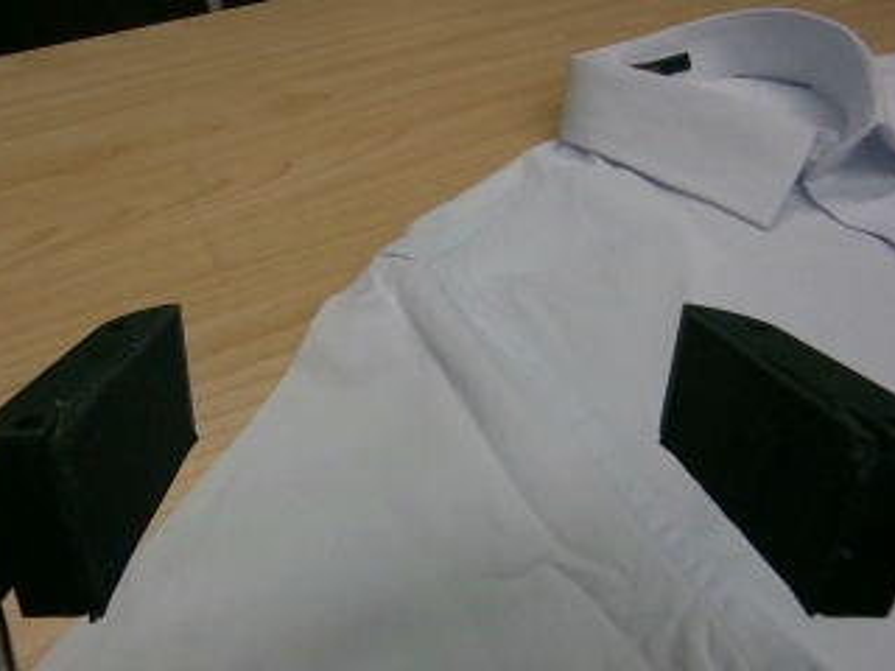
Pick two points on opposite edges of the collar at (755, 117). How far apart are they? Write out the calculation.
Real size ≈ 12.1 cm
Endpoints: (607, 159), (876, 83)
Size in pixels = √((876 − 607)² + (159 − 83)²) = 280 px
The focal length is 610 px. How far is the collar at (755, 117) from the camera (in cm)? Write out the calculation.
Distance from the camera = focal length × real size / size in pixels = 610 × 12.1 / 280 = 26.4 cm
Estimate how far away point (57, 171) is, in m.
0.323
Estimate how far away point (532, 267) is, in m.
0.250
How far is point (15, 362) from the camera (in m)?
0.229
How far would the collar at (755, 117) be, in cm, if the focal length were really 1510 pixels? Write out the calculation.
Distance from the camera = focal length × real size / size in pixels = 1510 × 12.1 / 280 = 65.3 cm
